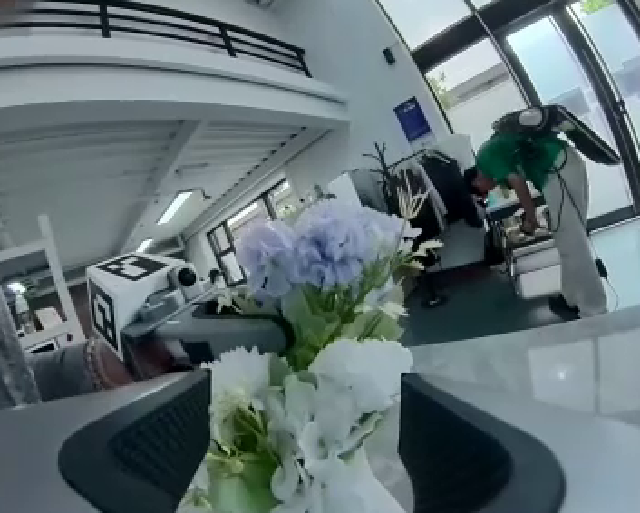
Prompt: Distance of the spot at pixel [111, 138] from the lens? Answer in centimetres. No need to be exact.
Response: 197 centimetres

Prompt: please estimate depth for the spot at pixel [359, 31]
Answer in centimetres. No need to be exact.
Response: 286 centimetres

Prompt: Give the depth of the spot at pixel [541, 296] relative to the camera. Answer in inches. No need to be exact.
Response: 73 inches

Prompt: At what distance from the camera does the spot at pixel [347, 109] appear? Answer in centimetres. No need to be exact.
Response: 329 centimetres

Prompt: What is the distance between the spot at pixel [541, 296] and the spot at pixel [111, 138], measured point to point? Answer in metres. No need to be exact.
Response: 3.88 metres

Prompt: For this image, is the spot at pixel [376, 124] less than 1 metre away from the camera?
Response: Nope

